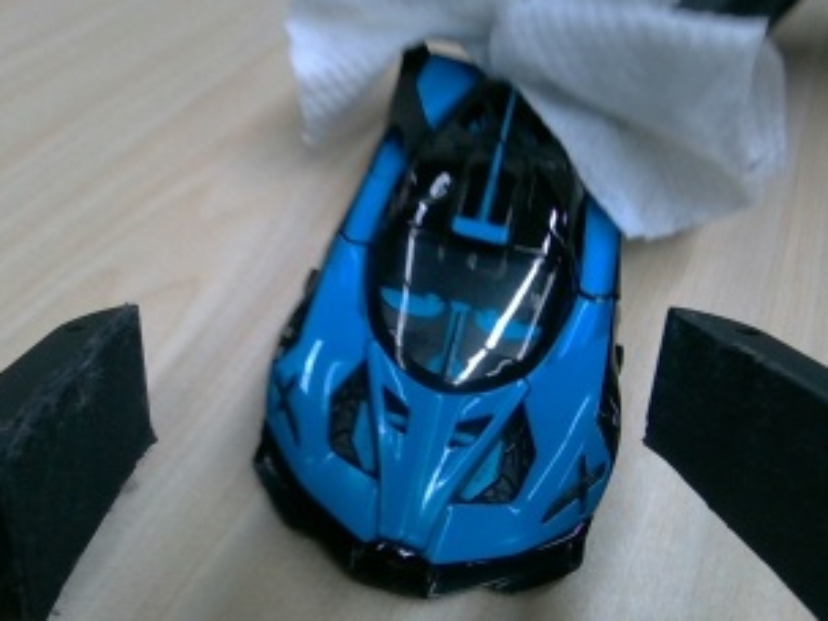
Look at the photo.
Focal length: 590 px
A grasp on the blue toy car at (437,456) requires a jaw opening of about 7 centimetres.
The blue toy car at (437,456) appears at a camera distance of 11 centimetres.
